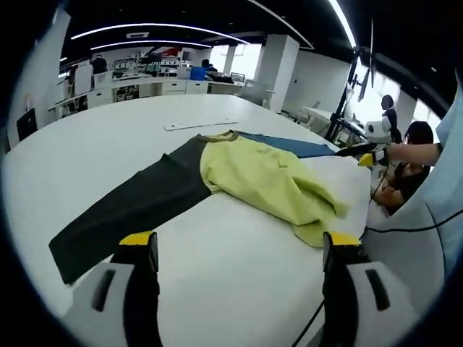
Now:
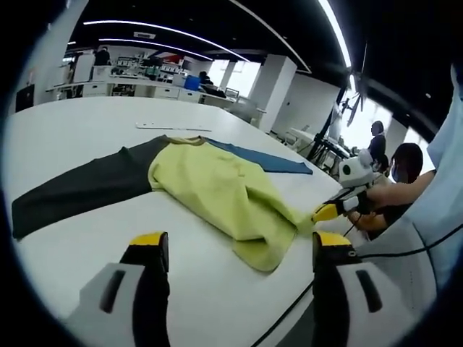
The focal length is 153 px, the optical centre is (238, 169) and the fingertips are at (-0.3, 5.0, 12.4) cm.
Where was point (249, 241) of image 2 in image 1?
[307, 224]
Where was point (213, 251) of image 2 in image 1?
[278, 238]
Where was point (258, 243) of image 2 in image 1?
[313, 224]
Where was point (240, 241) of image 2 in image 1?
[300, 226]
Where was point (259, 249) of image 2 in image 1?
[314, 229]
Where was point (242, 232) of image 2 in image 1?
[301, 218]
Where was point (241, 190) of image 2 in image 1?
[290, 181]
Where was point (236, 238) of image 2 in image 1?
[296, 224]
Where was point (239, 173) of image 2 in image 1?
[279, 163]
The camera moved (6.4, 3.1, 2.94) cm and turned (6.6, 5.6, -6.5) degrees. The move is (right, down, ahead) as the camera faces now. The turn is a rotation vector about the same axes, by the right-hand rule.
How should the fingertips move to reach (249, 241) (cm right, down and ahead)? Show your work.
In image 1: (307, 224)
Lens distortion: too large to triangulate
Estimated depth: about 18.7 cm
Right of the camera: about 1.5 cm
Down from the camera: about 9.5 cm
Offset = (right, down, depth) - fingertips = (1.5, 9.5, 18.7) - (-0.3, 5.0, 12.4) = (1.8, 4.5, 6.3) cm
If I closed now, would that point be between the fingertips? no
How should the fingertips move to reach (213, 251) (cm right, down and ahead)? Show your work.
In image 1: (278, 238)
Lens distortion: too large to triangulate
Estimated depth: about 17.2 cm
Right of the camera: about -3.3 cm
Down from the camera: about 10.4 cm
Offset = (right, down, depth) - fingertips = (-3.3, 10.4, 17.2) - (-0.3, 5.0, 12.4) = (-3.0, 5.4, 4.8) cm
If I closed now, would that point be between the fingertips? no
